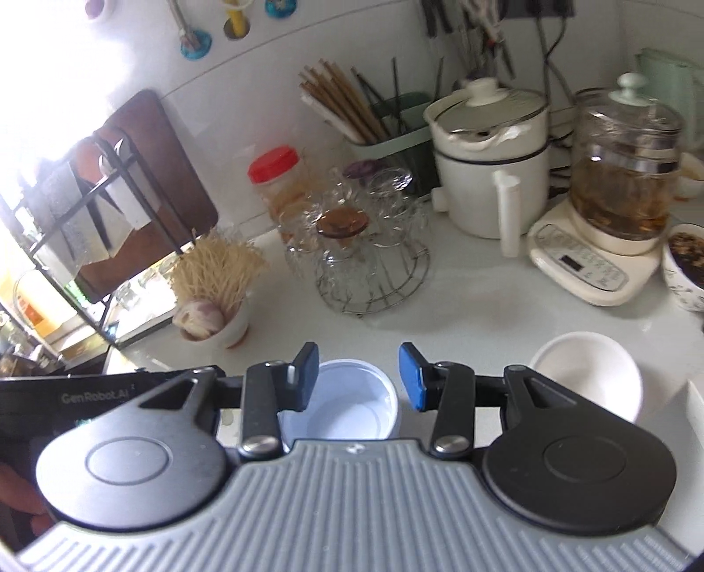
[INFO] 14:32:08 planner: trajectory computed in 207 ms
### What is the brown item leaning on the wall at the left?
A cutting board

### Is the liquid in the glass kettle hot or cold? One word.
Unknown

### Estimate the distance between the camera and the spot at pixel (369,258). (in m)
0.387

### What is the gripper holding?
Nothing

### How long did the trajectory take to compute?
207 ms

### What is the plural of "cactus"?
Cacti or cactuses

